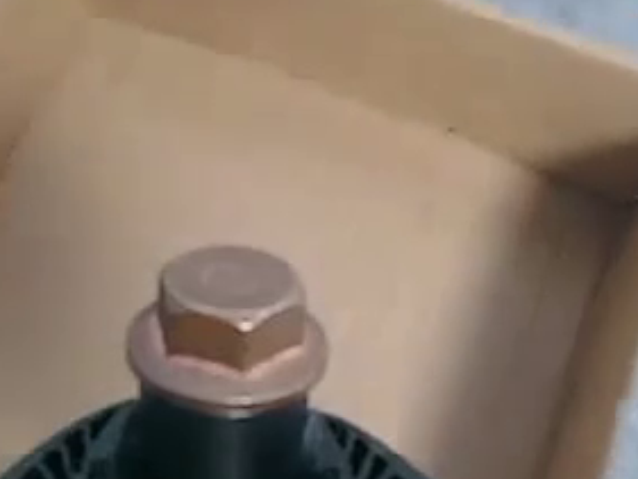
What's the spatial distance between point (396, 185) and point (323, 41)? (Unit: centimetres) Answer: 4.0 centimetres.
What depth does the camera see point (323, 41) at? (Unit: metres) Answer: 0.248 metres.
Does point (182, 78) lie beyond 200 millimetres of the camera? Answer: Yes.
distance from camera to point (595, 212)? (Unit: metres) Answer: 0.256 metres.
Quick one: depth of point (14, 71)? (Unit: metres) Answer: 0.242 metres.
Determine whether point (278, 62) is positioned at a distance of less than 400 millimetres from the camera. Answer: Yes.
